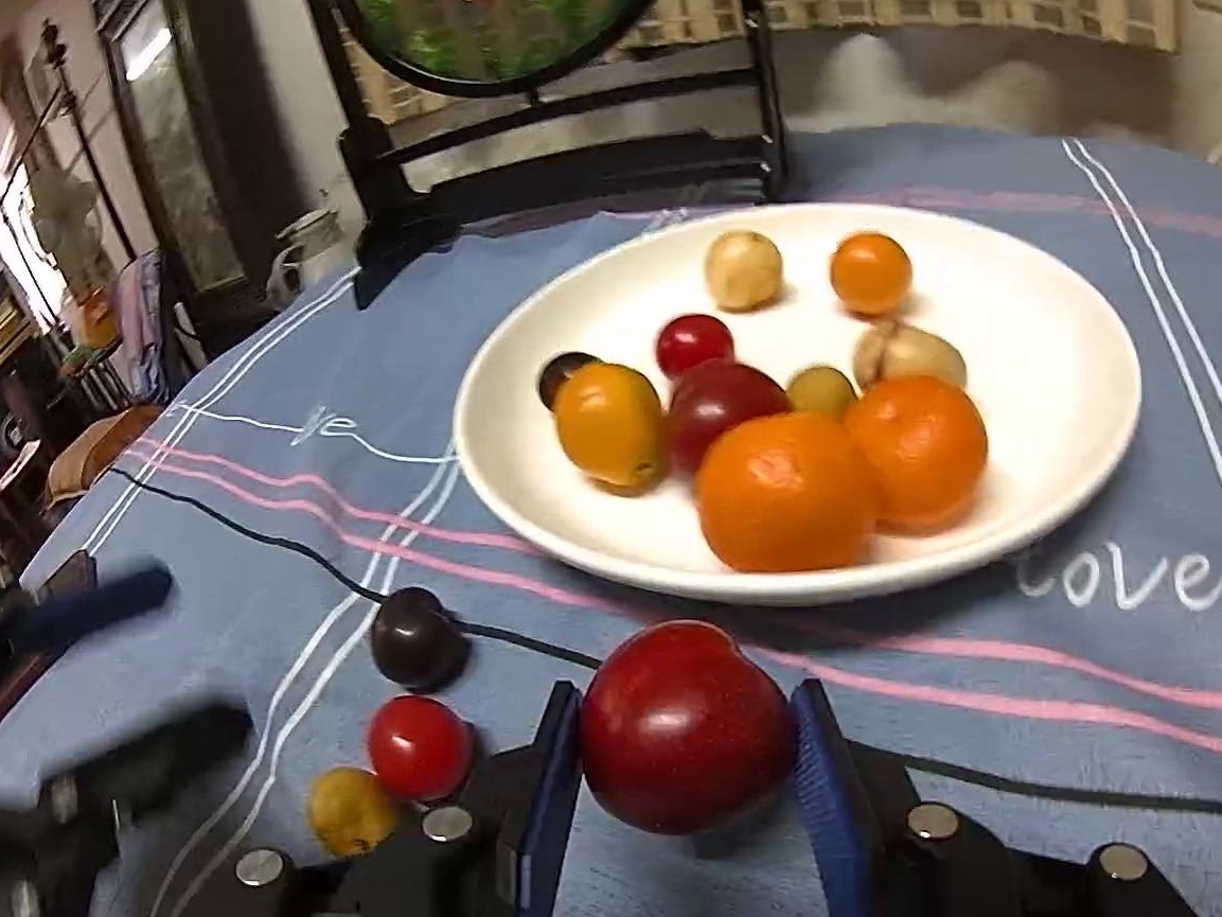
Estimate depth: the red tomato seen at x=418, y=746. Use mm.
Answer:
150 mm
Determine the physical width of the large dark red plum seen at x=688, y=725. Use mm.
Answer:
37 mm
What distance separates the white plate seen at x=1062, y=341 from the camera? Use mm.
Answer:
216 mm
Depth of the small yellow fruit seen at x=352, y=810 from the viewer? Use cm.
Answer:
13.8 cm
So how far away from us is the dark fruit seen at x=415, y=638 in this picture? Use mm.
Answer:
180 mm
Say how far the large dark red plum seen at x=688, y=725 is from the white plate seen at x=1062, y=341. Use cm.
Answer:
21.1 cm
